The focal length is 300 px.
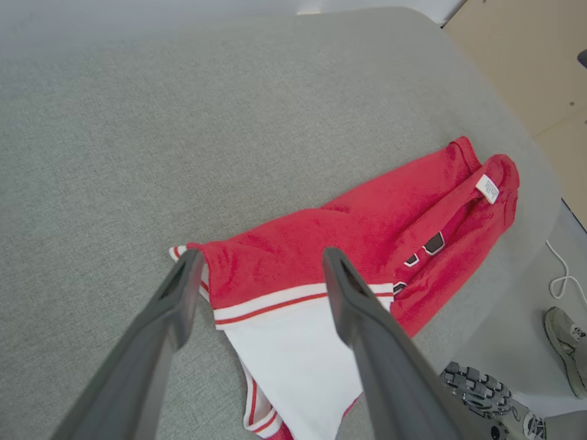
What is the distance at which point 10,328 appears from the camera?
163 millimetres

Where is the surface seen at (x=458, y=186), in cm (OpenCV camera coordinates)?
(20.0, -4.2, 39.4)

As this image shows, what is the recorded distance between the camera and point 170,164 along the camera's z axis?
249mm

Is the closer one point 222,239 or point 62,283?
point 62,283

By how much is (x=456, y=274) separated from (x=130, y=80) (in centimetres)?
37.8

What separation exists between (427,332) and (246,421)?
190mm

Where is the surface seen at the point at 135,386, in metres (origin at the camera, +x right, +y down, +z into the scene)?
(-0.032, 0.034, 0.058)

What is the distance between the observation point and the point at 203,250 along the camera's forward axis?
0.20 meters

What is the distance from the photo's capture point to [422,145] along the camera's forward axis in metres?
0.44

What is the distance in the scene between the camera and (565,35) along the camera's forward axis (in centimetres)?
83.2

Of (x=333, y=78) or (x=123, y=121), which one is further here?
(x=333, y=78)

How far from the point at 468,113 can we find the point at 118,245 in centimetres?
55.2

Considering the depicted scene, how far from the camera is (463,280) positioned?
33.2 cm

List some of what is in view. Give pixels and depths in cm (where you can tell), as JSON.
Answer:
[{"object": "garment", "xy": [353, 225], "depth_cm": 28.5}, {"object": "white cord", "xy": [583, 294]}]

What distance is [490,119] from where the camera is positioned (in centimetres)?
53.6

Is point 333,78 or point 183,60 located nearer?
point 183,60

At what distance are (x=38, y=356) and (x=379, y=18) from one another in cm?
66.6

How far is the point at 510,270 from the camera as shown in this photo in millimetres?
404
